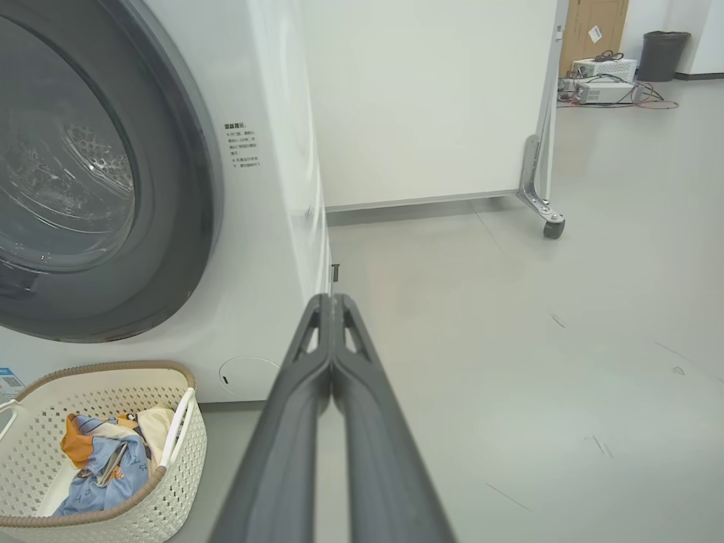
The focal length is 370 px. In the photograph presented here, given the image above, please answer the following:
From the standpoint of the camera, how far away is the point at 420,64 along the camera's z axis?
0.94 metres

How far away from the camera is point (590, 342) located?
715 millimetres

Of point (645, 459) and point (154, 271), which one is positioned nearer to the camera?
point (154, 271)

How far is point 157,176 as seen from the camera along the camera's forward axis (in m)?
0.35

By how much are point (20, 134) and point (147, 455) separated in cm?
42.0

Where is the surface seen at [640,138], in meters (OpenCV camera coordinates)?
(1.150, -0.550, 1.673)

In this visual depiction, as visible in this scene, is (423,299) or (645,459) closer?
(645,459)

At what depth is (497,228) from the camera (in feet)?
3.62

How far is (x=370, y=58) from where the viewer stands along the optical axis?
92.0 centimetres

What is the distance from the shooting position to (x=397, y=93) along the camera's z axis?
965mm

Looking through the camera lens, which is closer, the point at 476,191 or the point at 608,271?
the point at 608,271

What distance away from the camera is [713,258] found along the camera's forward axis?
91.6cm

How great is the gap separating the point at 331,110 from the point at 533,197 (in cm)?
61.2

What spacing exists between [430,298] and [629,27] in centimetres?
297.1

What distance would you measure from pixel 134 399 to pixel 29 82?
0.44 m

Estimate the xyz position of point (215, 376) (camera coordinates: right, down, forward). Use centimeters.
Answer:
(-22.9, 16.3, 54.3)

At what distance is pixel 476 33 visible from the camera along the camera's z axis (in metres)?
0.91

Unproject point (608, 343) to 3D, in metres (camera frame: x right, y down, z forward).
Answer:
(0.446, 0.132, 0.710)

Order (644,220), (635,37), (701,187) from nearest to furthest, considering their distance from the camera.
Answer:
(644,220) < (701,187) < (635,37)

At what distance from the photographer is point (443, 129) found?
1.02m

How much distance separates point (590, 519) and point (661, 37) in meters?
3.12

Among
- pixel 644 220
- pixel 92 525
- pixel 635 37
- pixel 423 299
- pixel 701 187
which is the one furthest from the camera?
pixel 635 37

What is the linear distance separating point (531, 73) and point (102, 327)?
1.07 metres
